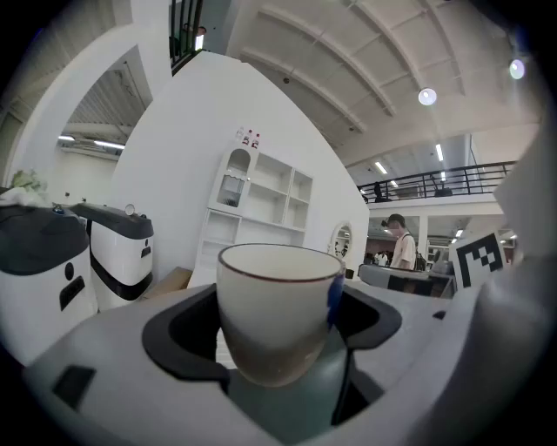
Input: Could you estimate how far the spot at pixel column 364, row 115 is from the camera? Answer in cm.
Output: 447.5 cm.
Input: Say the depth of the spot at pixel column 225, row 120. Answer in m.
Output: 1.250 m.
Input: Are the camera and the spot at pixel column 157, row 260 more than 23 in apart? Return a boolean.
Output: True
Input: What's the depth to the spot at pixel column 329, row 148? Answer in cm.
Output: 207.6 cm.
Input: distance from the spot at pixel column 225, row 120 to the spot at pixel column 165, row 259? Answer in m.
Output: 1.608 m.
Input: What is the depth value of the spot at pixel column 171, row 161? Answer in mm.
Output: 1019 mm.
